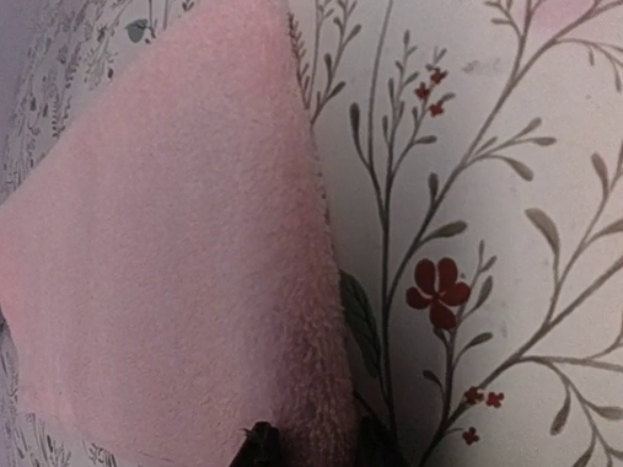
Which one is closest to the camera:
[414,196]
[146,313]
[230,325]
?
[414,196]

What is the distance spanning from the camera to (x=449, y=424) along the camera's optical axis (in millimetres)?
85

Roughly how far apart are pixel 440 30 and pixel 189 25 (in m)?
0.09

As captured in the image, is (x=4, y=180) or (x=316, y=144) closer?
(x=316, y=144)

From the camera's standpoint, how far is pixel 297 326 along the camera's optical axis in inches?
4.20

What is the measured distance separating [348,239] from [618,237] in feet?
0.21

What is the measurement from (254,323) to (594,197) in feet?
0.30

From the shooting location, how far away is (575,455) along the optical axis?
67 mm

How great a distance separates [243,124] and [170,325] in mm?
73

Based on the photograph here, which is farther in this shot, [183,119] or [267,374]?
[183,119]

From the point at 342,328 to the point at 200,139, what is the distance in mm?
76

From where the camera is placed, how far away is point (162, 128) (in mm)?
145

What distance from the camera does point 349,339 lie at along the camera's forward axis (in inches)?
4.07

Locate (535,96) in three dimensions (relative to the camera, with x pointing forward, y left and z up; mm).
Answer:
(78, -48, 29)

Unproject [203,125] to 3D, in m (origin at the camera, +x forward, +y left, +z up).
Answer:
(0.131, 0.036, 0.035)

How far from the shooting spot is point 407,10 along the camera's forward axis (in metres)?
0.10

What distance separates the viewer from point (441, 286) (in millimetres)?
90

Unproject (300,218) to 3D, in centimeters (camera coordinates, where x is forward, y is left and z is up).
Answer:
(11.1, 0.3, 0.4)

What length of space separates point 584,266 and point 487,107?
0.132 feet

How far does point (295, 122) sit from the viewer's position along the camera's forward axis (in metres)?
0.11

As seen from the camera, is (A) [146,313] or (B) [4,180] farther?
(B) [4,180]

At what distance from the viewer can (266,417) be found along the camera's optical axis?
0.11 metres

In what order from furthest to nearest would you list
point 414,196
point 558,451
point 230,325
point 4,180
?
point 4,180
point 230,325
point 414,196
point 558,451
